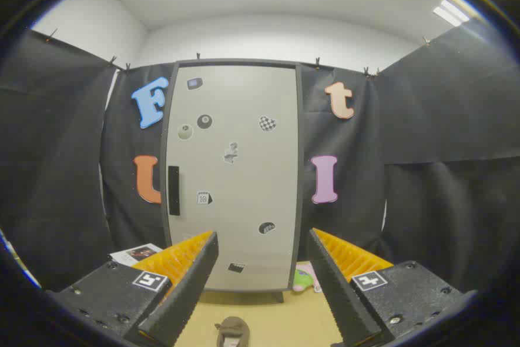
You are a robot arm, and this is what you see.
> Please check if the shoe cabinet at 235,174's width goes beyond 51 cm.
no
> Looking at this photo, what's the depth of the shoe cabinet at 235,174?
50.6 cm
